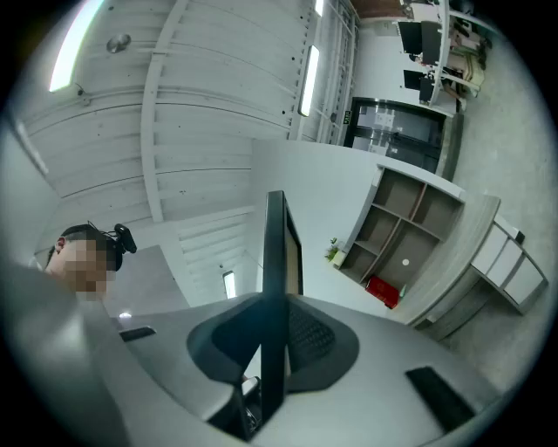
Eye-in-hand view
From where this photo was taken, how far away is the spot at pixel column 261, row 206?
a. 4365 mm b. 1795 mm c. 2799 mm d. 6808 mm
b
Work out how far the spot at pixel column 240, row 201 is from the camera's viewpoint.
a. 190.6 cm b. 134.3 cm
a
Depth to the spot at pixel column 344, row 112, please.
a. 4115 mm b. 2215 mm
b
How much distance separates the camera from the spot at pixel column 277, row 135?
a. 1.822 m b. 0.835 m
a
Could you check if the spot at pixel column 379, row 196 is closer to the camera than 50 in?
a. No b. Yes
b
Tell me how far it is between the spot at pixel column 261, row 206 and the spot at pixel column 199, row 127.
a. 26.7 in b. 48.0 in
b
